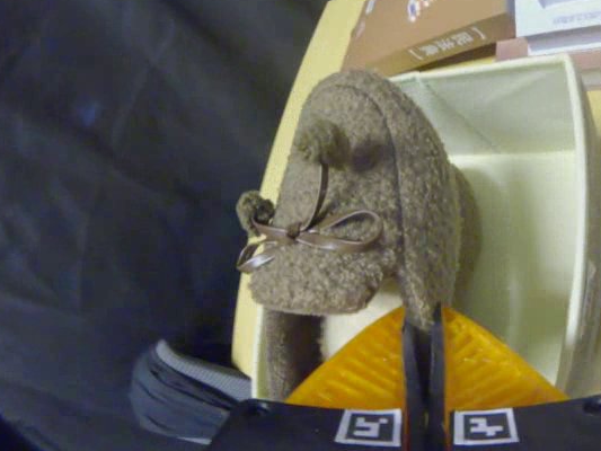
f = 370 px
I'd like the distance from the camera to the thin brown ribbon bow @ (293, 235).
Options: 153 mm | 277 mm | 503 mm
153 mm
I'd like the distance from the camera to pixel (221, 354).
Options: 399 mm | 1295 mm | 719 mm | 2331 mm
719 mm
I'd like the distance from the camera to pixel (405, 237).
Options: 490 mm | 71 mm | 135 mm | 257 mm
135 mm
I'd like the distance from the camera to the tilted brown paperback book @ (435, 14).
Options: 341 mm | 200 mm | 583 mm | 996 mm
341 mm
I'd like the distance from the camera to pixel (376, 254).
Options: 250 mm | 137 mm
137 mm
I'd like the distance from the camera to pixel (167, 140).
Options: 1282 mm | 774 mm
774 mm
